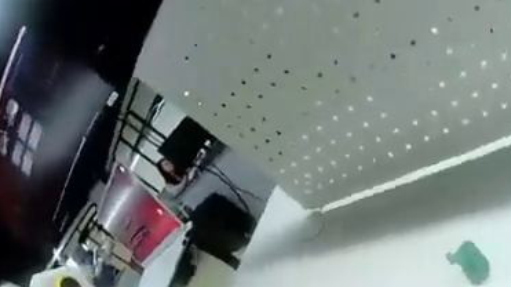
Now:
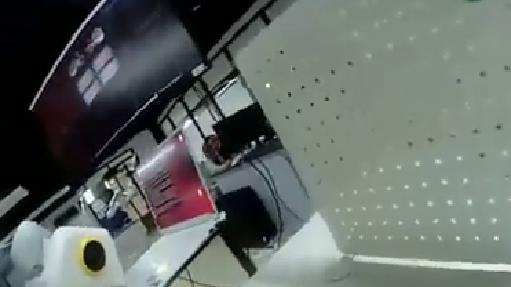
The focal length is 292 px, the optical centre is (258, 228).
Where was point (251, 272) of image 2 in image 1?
[236, 266]
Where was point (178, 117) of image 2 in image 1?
[125, 157]
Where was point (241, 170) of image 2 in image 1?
[200, 180]
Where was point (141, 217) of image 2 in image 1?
[127, 263]
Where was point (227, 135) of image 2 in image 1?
[176, 154]
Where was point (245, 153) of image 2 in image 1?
[198, 164]
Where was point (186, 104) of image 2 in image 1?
[128, 141]
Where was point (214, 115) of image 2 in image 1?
[155, 141]
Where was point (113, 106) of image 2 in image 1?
[53, 167]
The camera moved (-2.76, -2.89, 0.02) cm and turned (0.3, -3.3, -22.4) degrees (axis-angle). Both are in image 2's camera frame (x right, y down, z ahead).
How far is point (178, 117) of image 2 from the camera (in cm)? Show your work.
Match in image 1: (125, 157)
Lens distortion: too large to triangulate
Depth by eye ≈ 603.4 cm
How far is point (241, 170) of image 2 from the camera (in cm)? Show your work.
Match in image 1: (200, 180)
Lens distortion: small
Without the rotation = (200, 180) rotated by (-0.3, 3.3, 22.4) degrees = (239, 167)
Shift in y = 167 − 170 = -3 px, too small to triangulate
Depth by eye ≈ 269.6 cm
